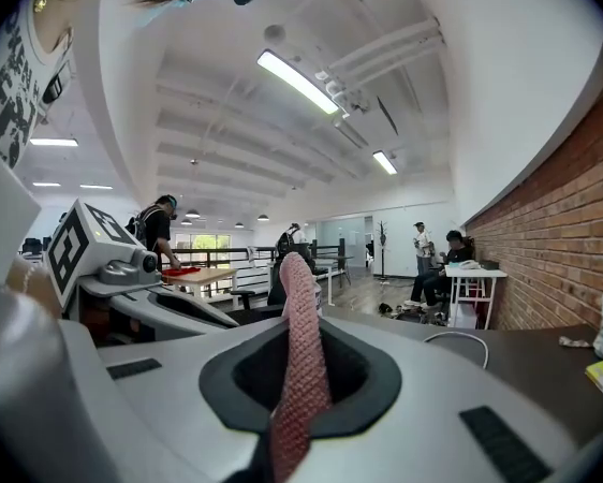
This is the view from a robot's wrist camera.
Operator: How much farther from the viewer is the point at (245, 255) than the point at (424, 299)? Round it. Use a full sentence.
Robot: The point at (245, 255) is farther from the camera than the point at (424, 299) by 3 ft.
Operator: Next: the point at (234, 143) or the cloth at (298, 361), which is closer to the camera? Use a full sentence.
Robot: Of the point at (234, 143) and the cloth at (298, 361), the one in front from the camera's view is the cloth at (298, 361).
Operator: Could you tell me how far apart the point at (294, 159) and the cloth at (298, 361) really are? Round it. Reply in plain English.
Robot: Straight-line distance, the point at (294, 159) to the cloth at (298, 361): 16 ft.
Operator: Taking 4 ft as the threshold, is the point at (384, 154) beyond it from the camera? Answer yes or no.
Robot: yes
